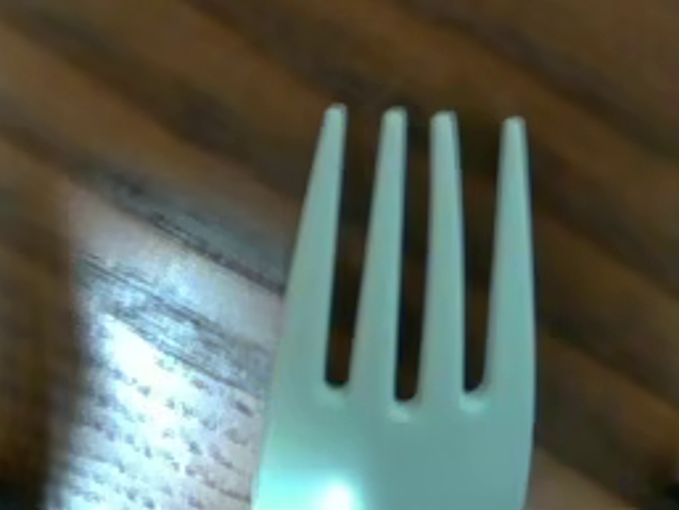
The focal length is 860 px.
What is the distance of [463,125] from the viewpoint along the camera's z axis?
0.07m

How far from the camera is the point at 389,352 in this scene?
77 mm

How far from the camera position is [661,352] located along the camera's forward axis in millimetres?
87

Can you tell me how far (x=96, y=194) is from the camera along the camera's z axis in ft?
0.25

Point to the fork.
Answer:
(394, 421)

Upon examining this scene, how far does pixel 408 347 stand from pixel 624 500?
0.04 metres

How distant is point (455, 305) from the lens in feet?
0.25

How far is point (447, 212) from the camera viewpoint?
75mm

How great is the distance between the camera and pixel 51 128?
0.242 feet

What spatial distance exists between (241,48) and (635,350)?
0.05m

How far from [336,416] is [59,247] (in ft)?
0.10

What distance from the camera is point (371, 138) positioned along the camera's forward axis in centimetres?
7.5

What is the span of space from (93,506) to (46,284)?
29 mm

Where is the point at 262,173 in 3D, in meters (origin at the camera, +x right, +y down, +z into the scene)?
(-0.007, -0.007, 0.076)

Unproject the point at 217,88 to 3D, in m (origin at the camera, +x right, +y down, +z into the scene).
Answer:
(-0.010, -0.014, 0.072)
